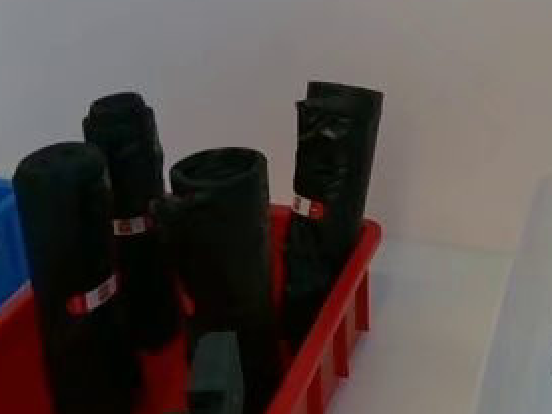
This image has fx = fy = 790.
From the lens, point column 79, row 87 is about 67.9 centimeters away.
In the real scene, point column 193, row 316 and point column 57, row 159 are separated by 10.2 centimeters, point to point.
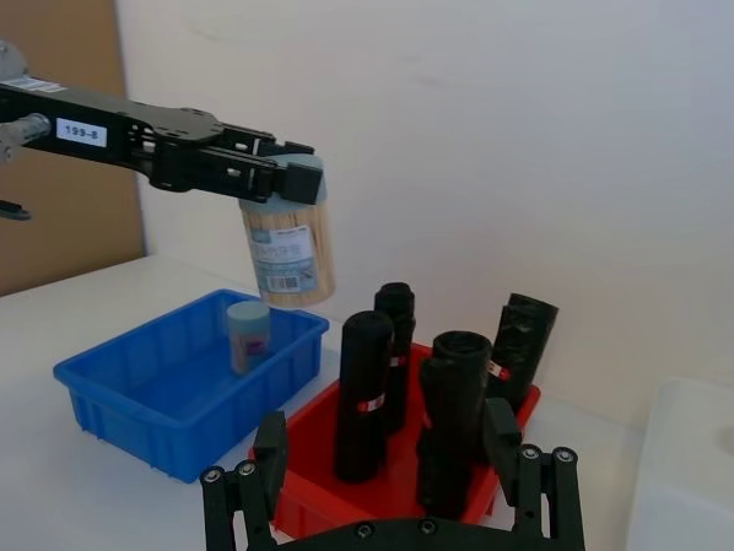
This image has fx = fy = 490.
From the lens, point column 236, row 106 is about 70.3 centimeters away.
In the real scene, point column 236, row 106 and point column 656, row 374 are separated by 64.1 centimeters, point to point.
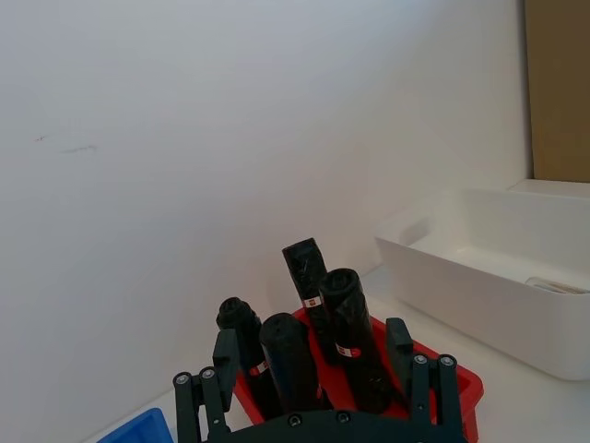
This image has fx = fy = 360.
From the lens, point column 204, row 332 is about 52.2 centimeters away.
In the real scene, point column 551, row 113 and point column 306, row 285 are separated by 65.0 centimeters, point to point.
